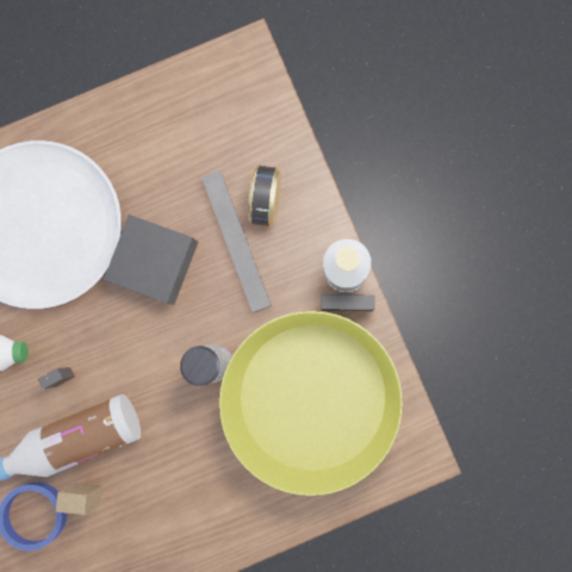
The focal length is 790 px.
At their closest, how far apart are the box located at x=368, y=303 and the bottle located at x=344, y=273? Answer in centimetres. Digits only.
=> 0.6
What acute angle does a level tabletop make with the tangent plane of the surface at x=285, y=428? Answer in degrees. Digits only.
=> 0
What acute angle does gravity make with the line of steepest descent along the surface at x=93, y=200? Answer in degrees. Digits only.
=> 90
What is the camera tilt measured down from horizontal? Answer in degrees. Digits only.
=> 85
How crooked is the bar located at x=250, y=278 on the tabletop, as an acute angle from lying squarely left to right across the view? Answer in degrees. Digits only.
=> 69
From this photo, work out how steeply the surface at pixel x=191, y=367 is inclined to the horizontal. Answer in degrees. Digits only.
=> 0
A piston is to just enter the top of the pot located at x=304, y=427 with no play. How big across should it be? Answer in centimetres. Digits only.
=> 24.1
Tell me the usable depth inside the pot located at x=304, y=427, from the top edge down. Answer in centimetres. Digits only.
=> 9.5
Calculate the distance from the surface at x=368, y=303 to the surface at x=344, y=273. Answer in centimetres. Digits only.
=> 11.0
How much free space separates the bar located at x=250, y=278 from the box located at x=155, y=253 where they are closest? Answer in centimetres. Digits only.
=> 3.9
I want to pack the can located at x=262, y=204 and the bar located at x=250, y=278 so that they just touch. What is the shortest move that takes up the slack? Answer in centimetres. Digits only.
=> 1.8
